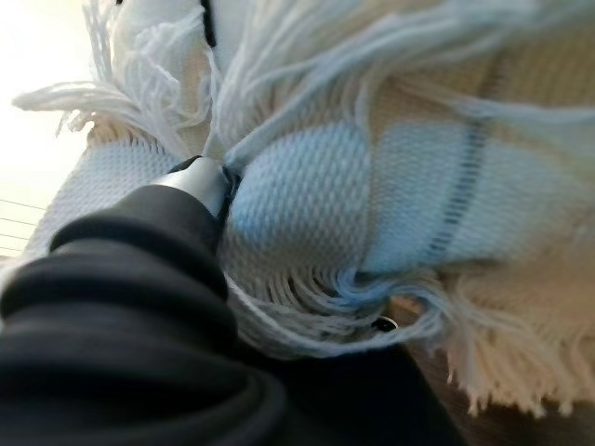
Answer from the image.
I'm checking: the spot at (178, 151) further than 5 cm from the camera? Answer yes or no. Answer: Yes.
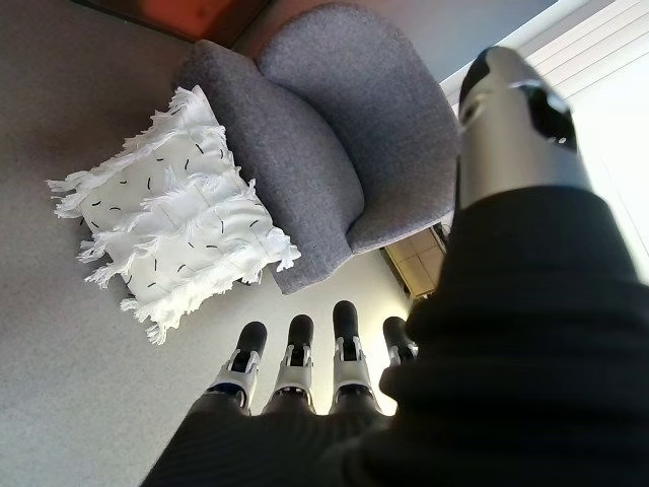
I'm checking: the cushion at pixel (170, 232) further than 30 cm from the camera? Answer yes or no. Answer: Yes.
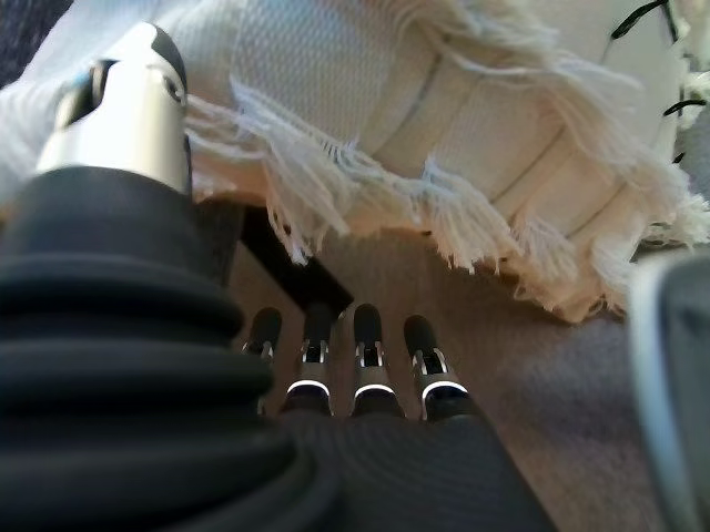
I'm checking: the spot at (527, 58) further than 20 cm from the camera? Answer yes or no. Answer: No.
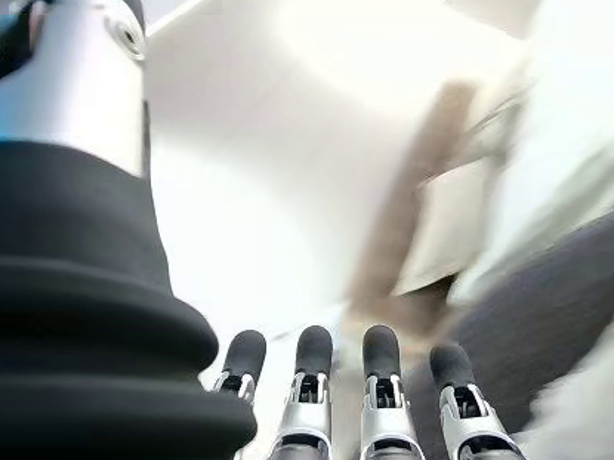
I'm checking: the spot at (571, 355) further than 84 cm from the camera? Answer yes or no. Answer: No.
